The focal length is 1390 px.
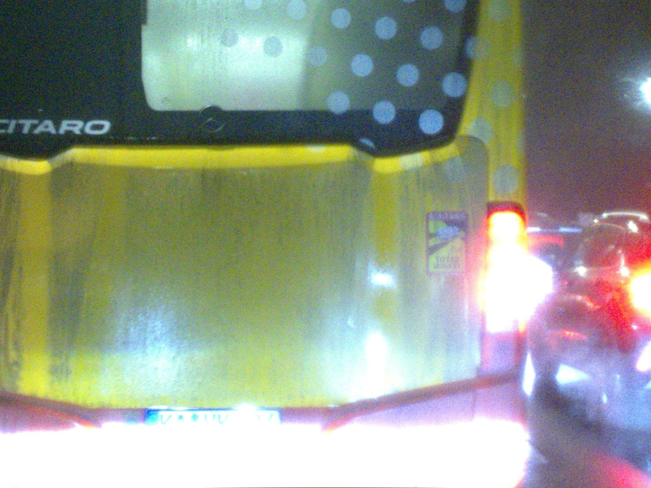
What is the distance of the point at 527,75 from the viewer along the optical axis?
5414mm

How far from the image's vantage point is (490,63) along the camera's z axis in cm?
540

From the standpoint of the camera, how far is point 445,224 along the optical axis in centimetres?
541

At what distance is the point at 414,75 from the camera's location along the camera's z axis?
539 cm

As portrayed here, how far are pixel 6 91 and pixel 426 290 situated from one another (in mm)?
1788

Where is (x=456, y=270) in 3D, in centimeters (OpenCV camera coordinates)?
(51, 10, 540)

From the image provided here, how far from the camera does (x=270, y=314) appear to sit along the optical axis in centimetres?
535

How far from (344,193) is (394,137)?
0.29m

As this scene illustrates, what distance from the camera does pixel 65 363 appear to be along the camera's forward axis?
5.33 m

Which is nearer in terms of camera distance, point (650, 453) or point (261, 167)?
point (261, 167)

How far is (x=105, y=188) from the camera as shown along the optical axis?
17.5ft

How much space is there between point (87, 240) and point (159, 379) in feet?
1.96

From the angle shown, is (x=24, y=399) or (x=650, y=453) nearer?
(x=24, y=399)

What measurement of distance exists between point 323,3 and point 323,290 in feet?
3.60

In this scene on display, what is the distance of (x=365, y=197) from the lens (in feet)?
17.5

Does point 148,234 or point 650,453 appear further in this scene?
point 650,453

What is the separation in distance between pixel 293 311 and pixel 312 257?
22 cm

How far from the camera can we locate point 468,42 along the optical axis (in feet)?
17.5

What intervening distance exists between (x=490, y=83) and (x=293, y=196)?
0.88 meters

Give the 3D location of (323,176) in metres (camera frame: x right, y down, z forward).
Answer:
(-0.01, -0.26, 5.35)

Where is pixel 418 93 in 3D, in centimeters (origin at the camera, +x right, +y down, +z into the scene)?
(36, -57, 536)
